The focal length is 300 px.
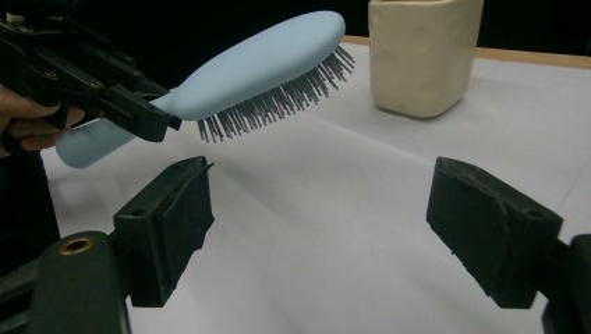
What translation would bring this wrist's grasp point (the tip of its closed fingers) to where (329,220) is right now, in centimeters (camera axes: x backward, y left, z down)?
(-10.5, -1.6, 3.2)

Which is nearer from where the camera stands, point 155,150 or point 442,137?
point 442,137

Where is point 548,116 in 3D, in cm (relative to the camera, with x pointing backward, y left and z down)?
(-27.2, -23.0, -4.6)

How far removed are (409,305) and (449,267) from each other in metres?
0.034

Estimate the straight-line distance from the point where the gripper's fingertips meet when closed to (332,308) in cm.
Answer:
8.9

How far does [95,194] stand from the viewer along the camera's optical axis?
292mm

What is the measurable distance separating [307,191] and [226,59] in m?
0.118

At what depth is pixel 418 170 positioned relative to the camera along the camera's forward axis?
0.798 feet

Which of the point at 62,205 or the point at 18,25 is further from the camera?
the point at 62,205

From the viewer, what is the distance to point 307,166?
0.896ft

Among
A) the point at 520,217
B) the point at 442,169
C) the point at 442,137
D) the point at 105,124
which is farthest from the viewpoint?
the point at 442,137

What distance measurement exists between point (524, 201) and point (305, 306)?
0.129 meters

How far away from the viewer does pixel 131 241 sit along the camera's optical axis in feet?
0.214

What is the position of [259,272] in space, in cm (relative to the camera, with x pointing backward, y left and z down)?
(-19.2, 2.2, 6.7)

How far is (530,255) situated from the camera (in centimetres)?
6.7

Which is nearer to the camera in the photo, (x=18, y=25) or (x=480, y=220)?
(x=480, y=220)

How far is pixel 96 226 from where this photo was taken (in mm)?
252

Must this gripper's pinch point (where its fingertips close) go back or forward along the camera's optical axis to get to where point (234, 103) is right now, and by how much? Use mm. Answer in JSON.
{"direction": "forward", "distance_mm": 62}

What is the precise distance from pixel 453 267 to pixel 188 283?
0.161m

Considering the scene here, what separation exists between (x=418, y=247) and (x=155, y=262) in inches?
6.46

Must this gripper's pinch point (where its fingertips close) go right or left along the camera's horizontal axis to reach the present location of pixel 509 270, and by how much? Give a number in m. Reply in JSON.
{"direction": "right", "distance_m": 0.041}

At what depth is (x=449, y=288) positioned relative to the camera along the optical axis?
0.535 ft

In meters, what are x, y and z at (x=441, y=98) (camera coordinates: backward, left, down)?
(-0.281, -0.136, -0.064)

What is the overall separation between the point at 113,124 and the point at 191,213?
167mm

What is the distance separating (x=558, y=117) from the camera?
0.268 meters

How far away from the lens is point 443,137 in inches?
10.79

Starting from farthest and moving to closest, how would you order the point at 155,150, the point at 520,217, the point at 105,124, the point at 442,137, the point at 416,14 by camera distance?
the point at 155,150, the point at 442,137, the point at 416,14, the point at 105,124, the point at 520,217
